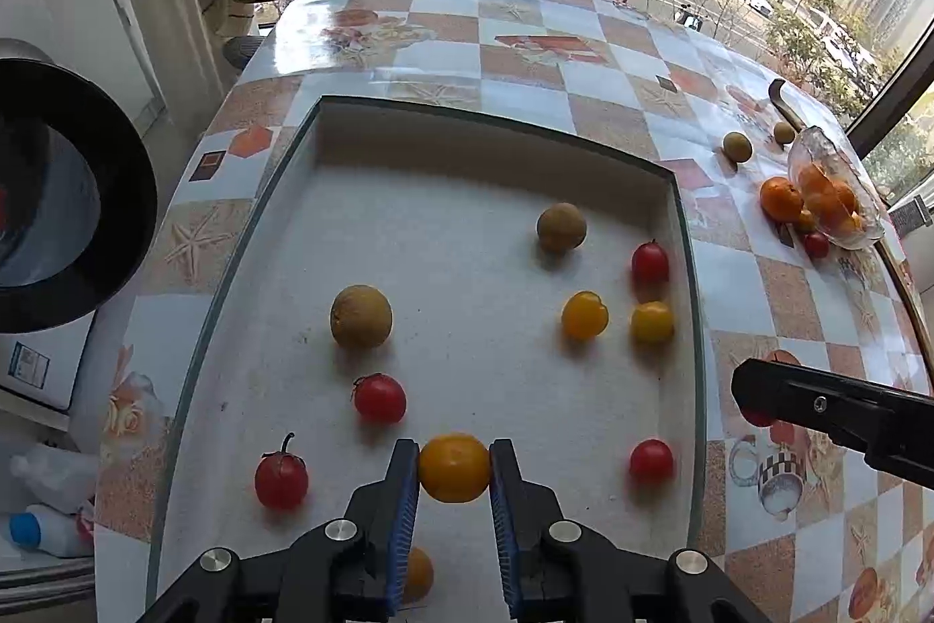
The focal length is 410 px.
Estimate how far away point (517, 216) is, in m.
0.215
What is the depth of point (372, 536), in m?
0.079
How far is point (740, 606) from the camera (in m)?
0.049
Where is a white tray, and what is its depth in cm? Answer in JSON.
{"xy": [422, 202], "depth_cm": 21.2}
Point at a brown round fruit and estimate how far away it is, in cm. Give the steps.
Pixel: (358, 312)
Edge pixels: (361, 285), (361, 348)
Span in pixels = 348 - 285 = 63 px
Physical span: about 2.6 cm
Depth = focal length * physical span / span in pixels = 410 * 2.6 / 63 = 16.9 cm
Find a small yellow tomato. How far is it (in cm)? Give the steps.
Pixel: (583, 314)
Edge pixels: (562, 329), (603, 304)
Span in pixels = sqrt((603 - 562)^2 + (329 - 304)^2) = 48 px
Physical span: about 2.2 cm
Depth = focal length * physical span / span in pixels = 410 * 2.2 / 48 = 18.8 cm
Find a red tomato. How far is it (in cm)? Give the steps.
Pixel: (377, 394)
Edge pixels: (353, 398), (405, 398)
Span in pixels = 405 - 353 = 52 px
Physical span: about 2.1 cm
Depth = focal length * physical span / span in pixels = 410 * 2.1 / 52 = 16.6 cm
